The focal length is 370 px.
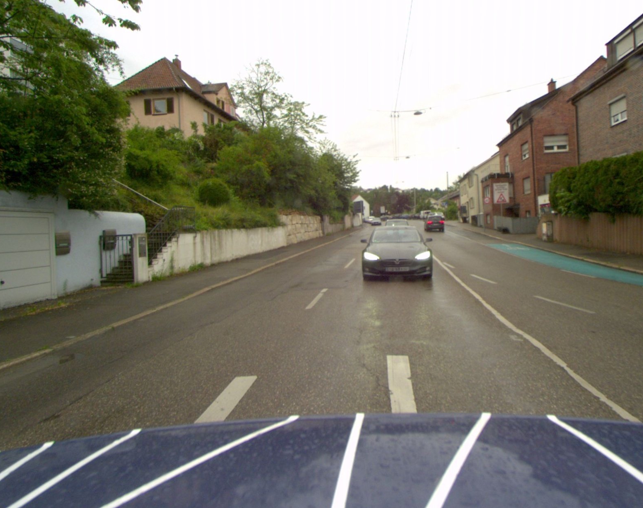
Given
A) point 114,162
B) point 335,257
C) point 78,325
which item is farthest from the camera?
point 335,257

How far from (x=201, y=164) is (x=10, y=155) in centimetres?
1414

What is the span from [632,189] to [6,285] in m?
18.4

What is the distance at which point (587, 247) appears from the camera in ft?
52.3

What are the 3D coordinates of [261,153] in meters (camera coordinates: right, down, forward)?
(-3.55, -6.23, 23.11)

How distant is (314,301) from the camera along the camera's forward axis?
840cm

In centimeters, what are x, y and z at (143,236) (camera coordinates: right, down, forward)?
(-590, -63, 1335)

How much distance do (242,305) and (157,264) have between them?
496 centimetres

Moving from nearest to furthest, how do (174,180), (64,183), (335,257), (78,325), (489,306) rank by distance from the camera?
1. (489,306)
2. (78,325)
3. (64,183)
4. (174,180)
5. (335,257)

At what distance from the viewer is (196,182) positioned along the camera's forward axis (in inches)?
853

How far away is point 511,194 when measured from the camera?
105 ft

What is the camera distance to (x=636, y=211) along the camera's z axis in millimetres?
12296

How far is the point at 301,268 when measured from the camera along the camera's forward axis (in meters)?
14.7

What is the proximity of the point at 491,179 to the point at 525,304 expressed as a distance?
2842 centimetres

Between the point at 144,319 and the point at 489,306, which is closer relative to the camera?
the point at 489,306

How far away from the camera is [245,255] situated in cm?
1851

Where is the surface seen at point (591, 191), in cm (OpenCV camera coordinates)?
(1131, -255, 1424)

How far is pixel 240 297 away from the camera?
32.1ft

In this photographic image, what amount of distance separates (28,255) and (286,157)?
1749 cm

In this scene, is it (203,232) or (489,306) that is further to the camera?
(203,232)

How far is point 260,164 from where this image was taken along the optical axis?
20.6 meters

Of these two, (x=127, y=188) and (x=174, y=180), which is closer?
(x=127, y=188)

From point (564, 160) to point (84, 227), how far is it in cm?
2925
